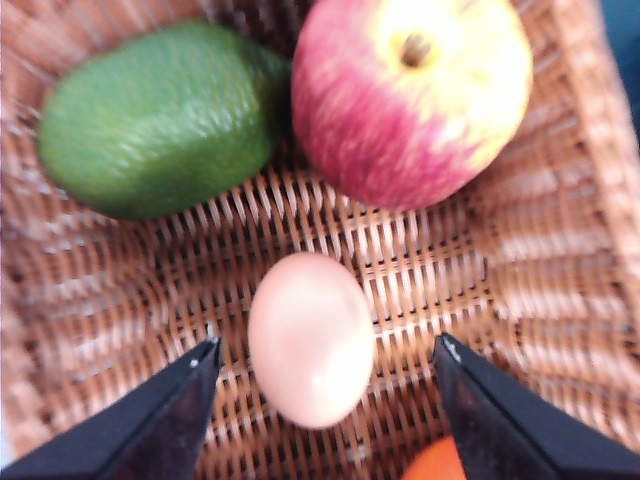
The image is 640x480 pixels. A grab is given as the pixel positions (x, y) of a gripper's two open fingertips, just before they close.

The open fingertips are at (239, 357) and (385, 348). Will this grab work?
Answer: Yes

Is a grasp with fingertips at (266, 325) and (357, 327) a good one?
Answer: No

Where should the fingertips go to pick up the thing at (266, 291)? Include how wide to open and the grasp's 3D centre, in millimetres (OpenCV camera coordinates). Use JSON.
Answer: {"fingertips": [[226, 331], [396, 329]], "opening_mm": 65, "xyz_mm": [-8, 35, 174]}

